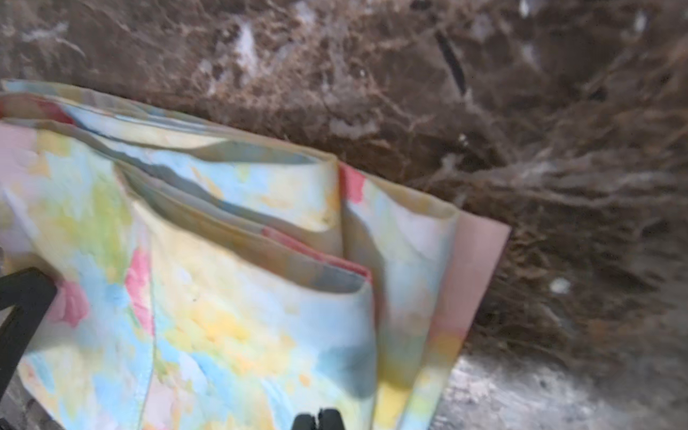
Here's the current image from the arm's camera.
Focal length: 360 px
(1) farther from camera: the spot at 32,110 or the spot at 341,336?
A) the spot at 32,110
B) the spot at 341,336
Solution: A) the spot at 32,110
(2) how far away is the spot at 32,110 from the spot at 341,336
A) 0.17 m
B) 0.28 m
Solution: A) 0.17 m
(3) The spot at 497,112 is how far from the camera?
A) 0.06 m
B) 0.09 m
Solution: B) 0.09 m
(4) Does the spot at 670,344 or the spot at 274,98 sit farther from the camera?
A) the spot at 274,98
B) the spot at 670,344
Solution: A) the spot at 274,98
